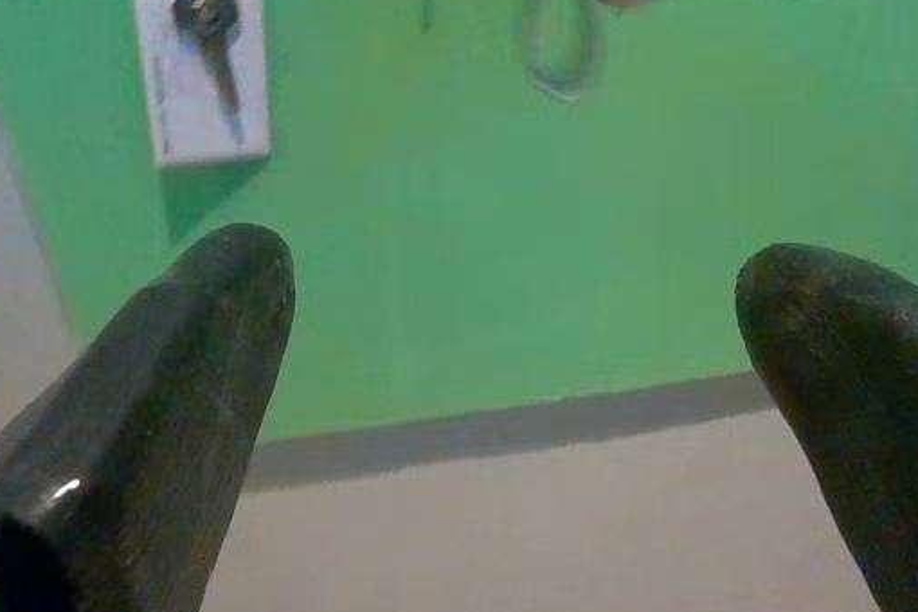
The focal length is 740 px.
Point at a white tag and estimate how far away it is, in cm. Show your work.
Location: (206, 69)
Edge pixels: (143, 73), (265, 67)
Apparent size = √((265 - 143)² + (73 - 67)²) = 122 px
Real size ≈ 5.3 cm
Depth = focal length · real size / apparent size = 740 · 5.3 / 122 = 32.1 cm
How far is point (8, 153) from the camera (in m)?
0.35
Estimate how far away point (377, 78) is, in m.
0.35
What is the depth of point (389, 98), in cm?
36.2
